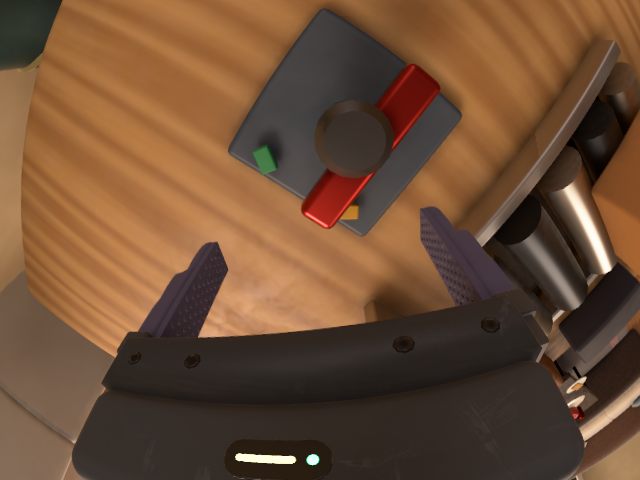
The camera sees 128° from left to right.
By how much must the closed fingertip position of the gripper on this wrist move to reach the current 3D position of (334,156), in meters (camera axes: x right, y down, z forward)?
(0.009, -0.049, 0.008)

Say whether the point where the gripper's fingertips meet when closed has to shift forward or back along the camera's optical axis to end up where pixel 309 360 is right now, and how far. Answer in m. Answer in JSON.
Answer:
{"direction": "back", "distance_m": 0.095}

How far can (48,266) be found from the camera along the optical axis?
1.037 ft

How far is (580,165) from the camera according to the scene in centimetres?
17.8

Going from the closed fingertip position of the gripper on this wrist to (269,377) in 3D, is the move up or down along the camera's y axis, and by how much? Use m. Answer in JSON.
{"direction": "down", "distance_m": 0.029}

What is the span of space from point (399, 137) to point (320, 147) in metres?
0.052

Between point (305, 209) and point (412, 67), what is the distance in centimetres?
11.8

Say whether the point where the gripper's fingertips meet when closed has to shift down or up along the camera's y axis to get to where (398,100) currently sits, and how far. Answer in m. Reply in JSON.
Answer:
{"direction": "up", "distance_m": 0.086}

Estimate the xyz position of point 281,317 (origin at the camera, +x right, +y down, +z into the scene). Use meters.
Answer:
(-0.047, 0.094, 0.337)

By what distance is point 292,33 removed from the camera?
19.1 cm

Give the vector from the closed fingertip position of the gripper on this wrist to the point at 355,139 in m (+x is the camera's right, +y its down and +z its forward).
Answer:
(0.021, -0.058, 0.003)

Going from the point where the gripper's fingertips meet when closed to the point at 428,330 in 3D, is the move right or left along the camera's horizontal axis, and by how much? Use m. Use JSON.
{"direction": "right", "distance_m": 0.025}

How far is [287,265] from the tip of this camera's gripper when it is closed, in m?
0.152

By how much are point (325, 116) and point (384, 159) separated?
0.143 feet

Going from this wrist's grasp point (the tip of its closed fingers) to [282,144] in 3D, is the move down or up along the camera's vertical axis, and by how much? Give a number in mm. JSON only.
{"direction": "up", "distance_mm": 79}

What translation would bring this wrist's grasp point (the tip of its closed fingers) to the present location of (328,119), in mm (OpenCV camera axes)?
(6, -69, -1)

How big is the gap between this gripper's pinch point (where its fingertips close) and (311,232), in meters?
0.127

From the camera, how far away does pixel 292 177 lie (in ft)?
0.782

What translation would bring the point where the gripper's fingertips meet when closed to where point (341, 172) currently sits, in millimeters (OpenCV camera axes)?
(14, -41, 16)

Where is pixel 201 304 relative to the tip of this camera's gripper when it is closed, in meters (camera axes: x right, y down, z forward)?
(-0.055, 0.030, -0.028)
